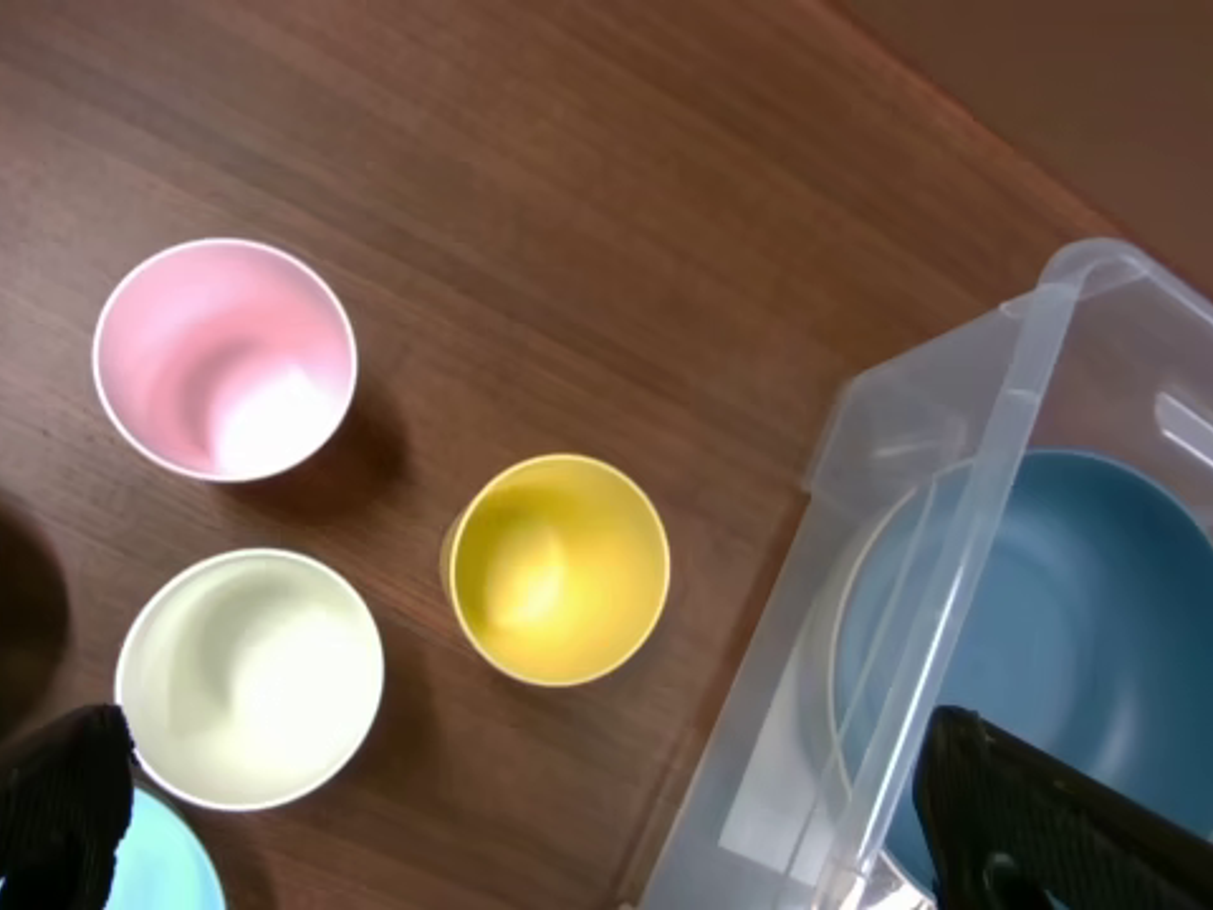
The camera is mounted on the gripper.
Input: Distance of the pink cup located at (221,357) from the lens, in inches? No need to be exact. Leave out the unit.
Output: 13
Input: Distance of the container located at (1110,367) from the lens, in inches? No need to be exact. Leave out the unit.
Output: 13
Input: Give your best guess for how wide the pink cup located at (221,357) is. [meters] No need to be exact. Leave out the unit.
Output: 0.08
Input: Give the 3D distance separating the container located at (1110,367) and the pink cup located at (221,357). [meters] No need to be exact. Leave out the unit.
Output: 0.36
